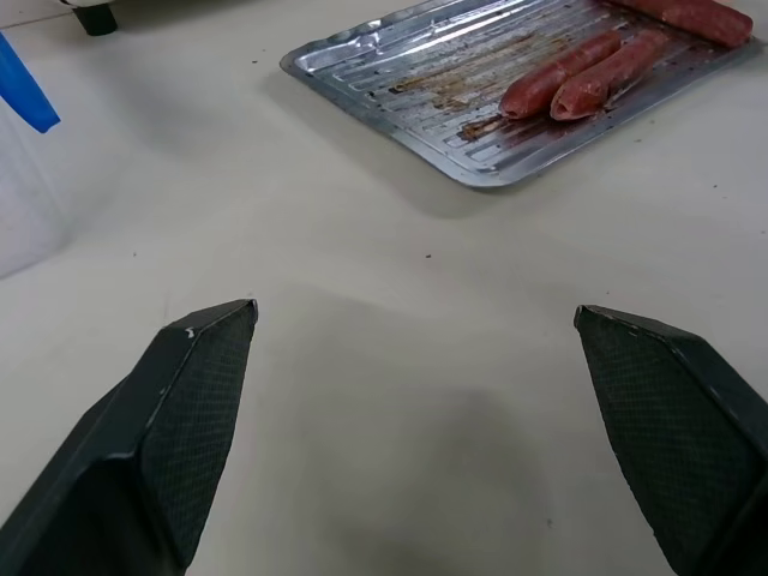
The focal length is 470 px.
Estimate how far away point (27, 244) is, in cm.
14.7
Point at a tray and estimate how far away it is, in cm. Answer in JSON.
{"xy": [423, 72], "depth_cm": 22.8}
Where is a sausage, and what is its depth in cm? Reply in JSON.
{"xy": [582, 96], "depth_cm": 18.9}
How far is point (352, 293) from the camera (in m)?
0.14
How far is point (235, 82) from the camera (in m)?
0.23
